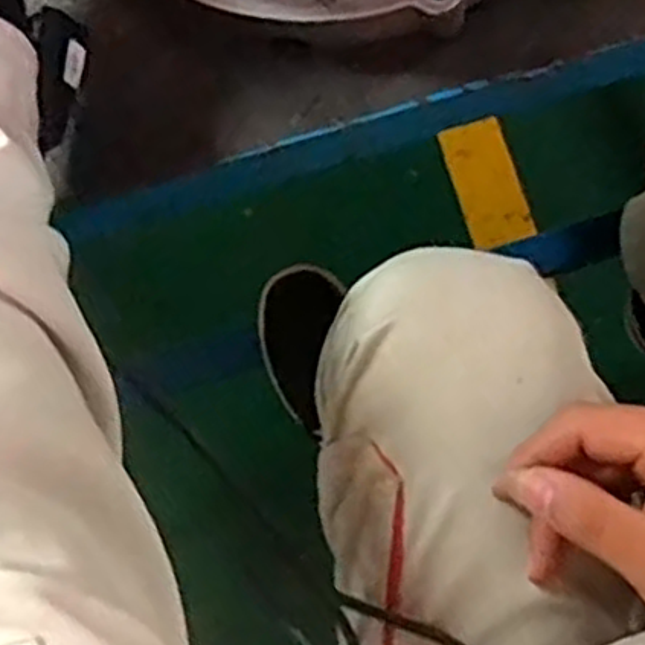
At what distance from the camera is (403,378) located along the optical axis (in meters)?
0.42

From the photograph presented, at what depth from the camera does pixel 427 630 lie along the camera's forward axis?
0.42 m

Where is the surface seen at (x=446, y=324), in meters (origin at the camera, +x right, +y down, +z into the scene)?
(0.056, 0.000, 0.420)

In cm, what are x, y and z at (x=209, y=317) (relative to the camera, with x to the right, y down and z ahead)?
(-10.1, -0.8, 87.8)

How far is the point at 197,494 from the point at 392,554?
0.45 m

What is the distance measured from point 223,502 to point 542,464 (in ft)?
1.71

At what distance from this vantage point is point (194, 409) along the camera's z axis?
87.0 cm

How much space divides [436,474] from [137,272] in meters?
0.50

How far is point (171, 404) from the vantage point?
2.833ft

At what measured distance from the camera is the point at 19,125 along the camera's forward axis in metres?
0.38

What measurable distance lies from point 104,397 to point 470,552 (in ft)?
0.55

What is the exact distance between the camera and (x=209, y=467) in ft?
2.84

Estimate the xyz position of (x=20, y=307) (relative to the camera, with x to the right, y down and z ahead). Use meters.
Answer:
(-0.104, -0.007, 0.340)

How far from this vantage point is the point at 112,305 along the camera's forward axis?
847 millimetres

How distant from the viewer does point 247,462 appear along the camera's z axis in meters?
0.88

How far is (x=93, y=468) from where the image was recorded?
0.33m
